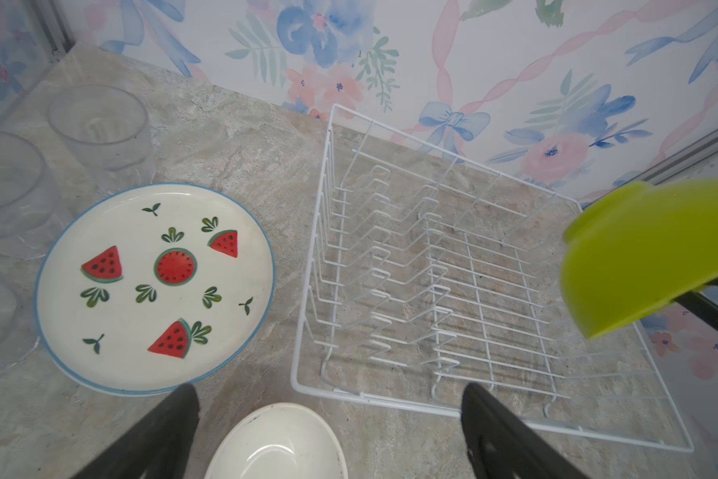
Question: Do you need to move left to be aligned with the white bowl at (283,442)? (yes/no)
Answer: Yes.

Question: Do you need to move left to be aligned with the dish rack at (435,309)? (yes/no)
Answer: No.

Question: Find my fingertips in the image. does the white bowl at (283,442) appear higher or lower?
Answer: In the image, the white bowl at (283,442) appears lower than the fingertips.

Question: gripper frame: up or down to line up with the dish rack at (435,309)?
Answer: Move the gripper down.

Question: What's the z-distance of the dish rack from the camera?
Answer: 40.0 cm, roughly.

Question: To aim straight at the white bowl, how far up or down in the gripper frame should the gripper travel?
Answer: A correction of 20.3 cm down.

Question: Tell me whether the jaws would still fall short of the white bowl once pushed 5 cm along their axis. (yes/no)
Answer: Yes.

